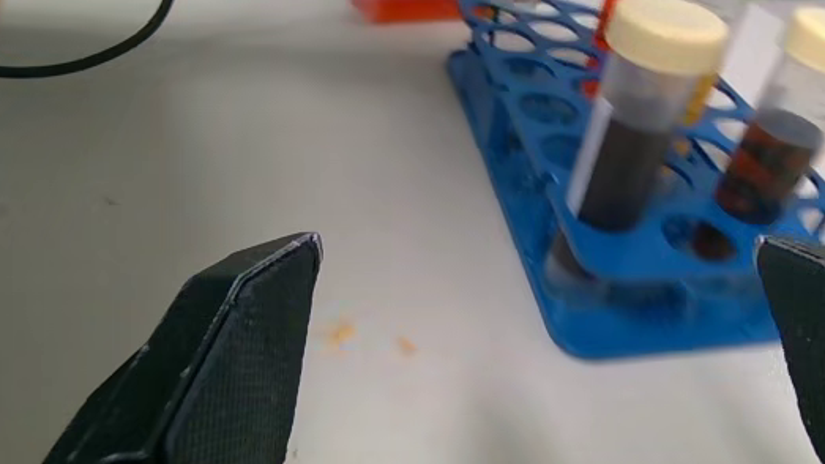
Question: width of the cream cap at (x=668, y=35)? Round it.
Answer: 3 cm.

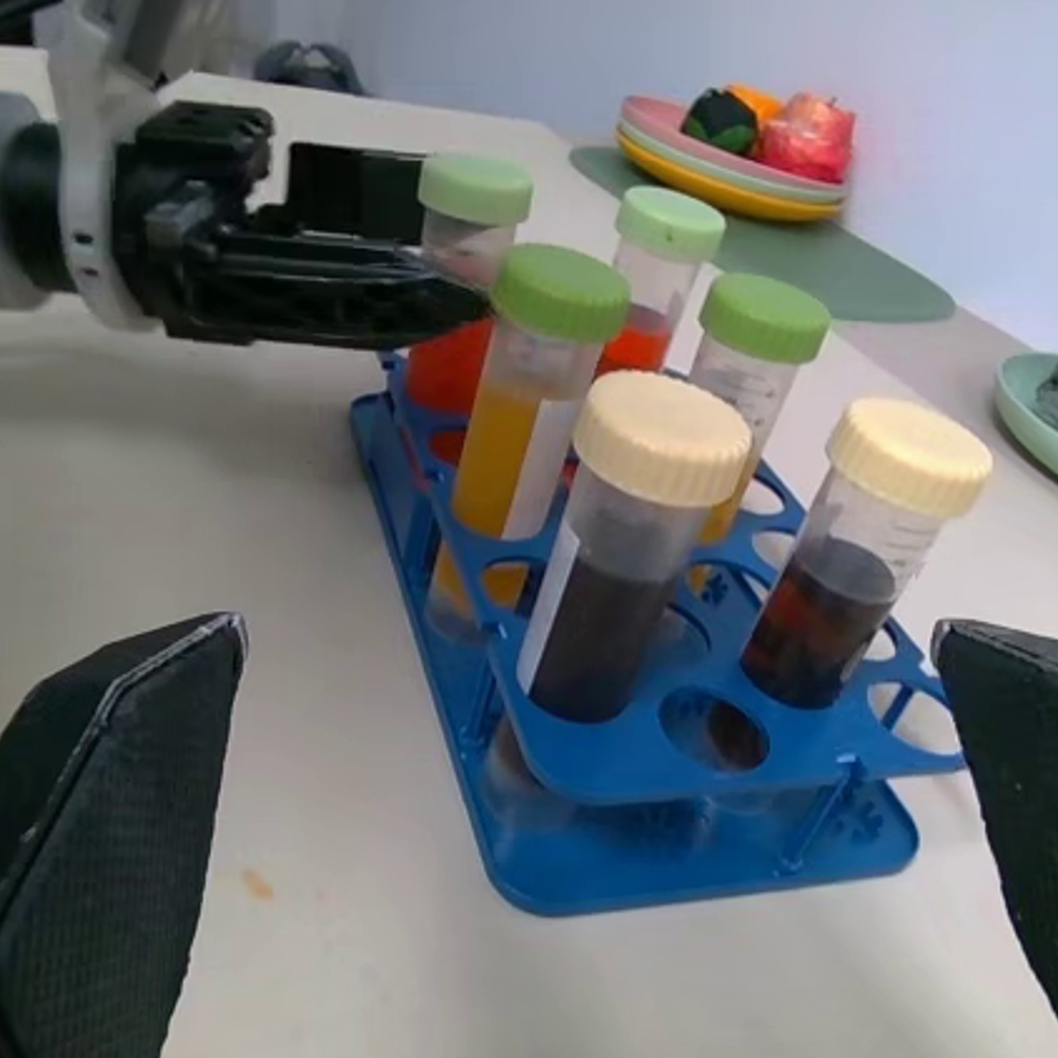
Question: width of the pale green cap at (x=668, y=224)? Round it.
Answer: 3 cm.

